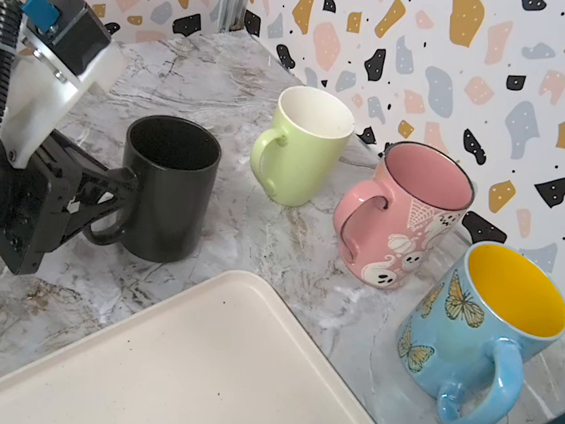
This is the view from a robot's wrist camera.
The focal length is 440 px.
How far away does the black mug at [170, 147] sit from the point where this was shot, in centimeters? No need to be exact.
Somewhere near 40 cm.
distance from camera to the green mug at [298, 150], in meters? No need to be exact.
The green mug at [298, 150] sits about 0.44 m away.
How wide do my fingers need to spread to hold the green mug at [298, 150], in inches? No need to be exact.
It's about 3 in across.
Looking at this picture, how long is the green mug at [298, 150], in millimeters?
Roughly 123 mm at its longest.
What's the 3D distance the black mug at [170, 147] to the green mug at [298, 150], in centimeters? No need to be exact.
I get 13 cm.
